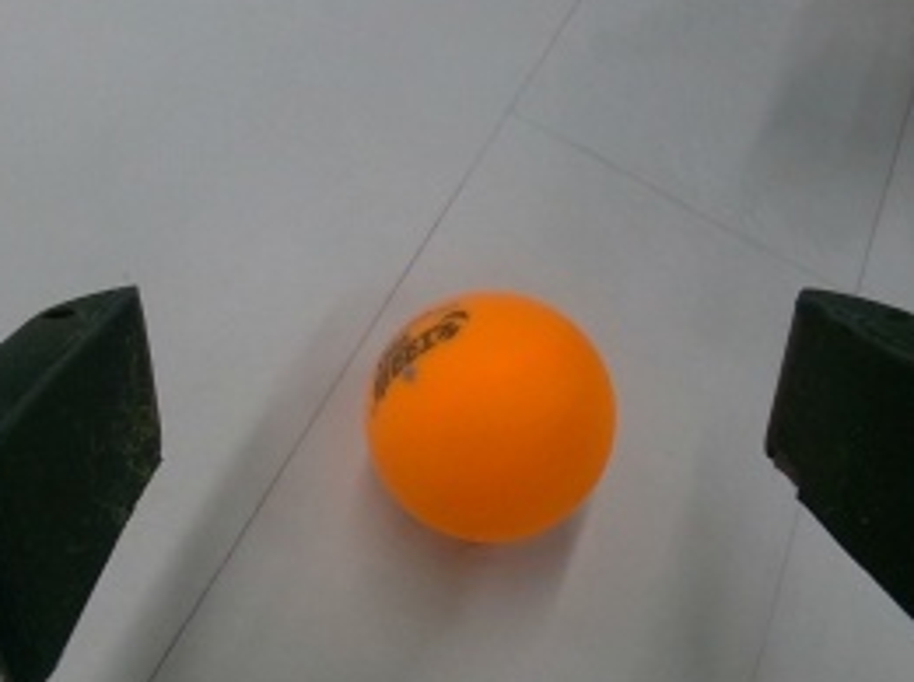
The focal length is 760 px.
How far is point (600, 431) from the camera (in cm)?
11.4
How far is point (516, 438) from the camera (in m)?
0.106
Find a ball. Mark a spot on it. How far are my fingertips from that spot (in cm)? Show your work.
Where the fingertips would meet: pixel (449, 363), depth ≈ 10.8 cm
Ball: pixel (492, 414), depth ≈ 10.6 cm
Forward = object depth − fingertip depth = 10.6 − 10.8 = -0.2 cm
Right of the fingertips ≈ 0.6 cm
Down from the fingertips ≈ 0.7 cm
Straight-line distance = √(forward² + right² + down²) = √((-0.2)² + 0.6² + 0.7²) = 0.9 cm
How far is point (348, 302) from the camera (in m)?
0.151
